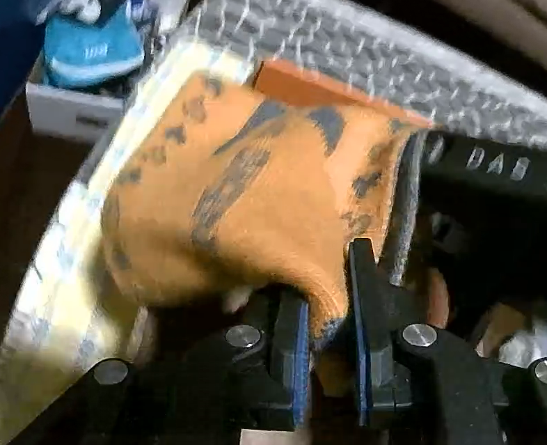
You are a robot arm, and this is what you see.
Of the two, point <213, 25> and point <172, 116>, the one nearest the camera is point <172, 116>.
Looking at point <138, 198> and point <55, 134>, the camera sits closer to point <138, 198>.
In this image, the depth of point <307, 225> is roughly 11.4cm.
